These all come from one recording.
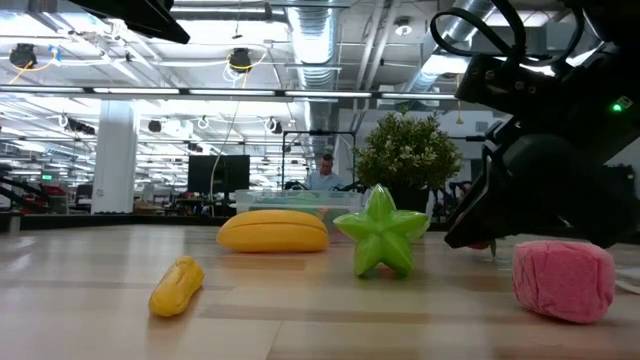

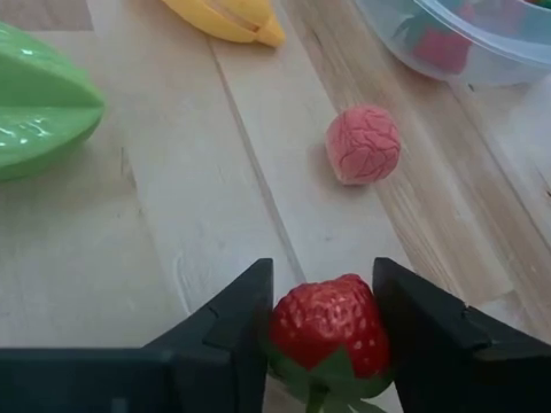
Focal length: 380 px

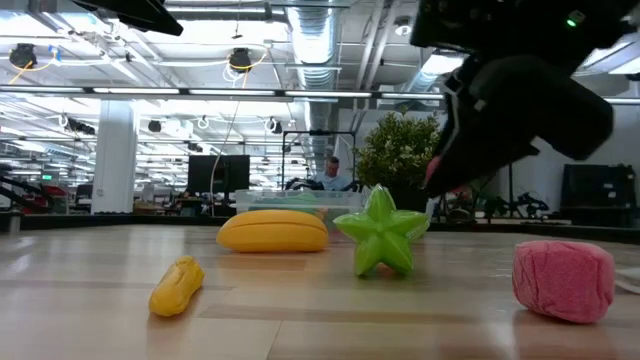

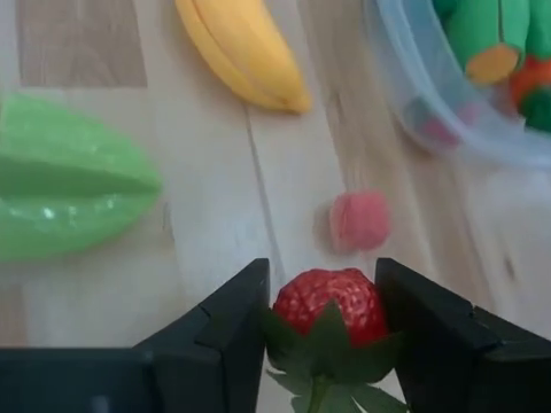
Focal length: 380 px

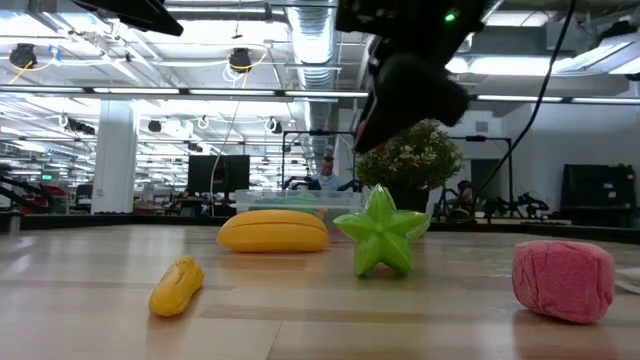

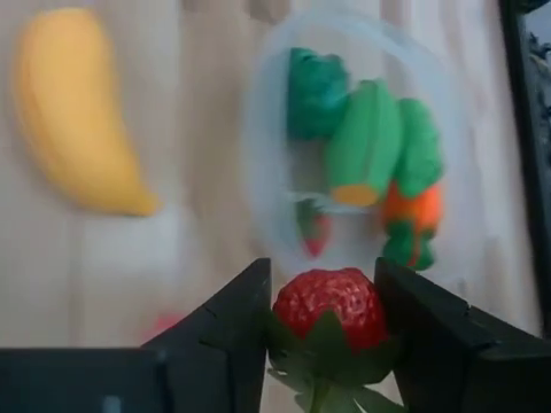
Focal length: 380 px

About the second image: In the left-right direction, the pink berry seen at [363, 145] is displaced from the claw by 1.5 cm right.
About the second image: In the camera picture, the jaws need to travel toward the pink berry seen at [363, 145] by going up.
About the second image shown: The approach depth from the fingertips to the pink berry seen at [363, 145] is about 3.3 cm.
